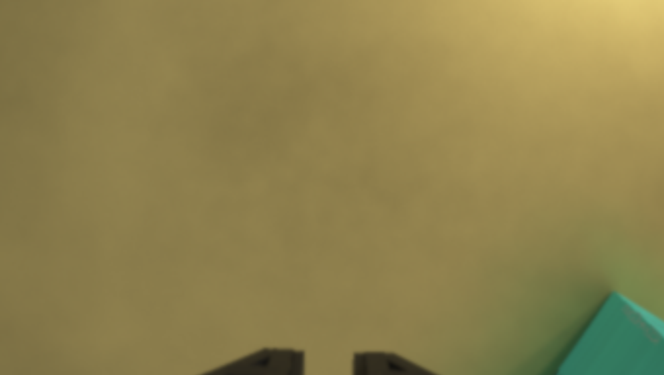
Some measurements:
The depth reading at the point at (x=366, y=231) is 7.8in.
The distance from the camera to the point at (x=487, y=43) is 7.3in.
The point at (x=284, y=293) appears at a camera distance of 8.0in.
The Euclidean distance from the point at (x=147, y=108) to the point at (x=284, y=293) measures 3.0in.
